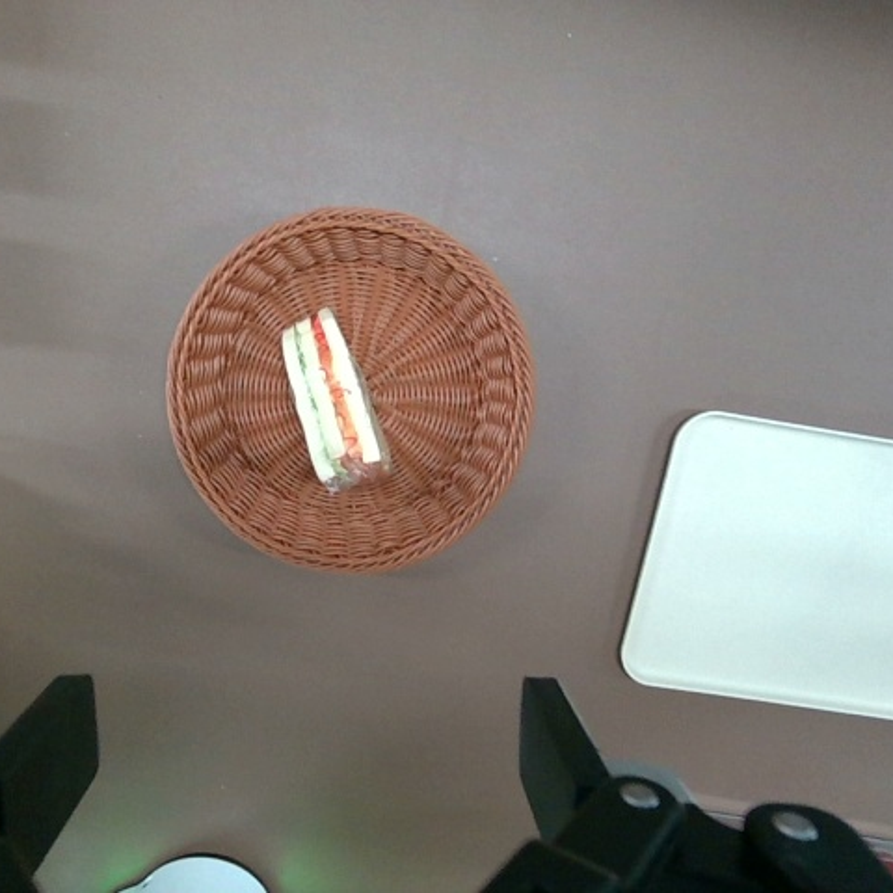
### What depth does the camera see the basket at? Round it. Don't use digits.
fifty-eight centimetres

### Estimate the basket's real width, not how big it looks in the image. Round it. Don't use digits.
twenty-nine centimetres

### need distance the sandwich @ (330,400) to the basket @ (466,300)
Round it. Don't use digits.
fourteen centimetres

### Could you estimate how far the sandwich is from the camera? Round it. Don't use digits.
fifty-four centimetres

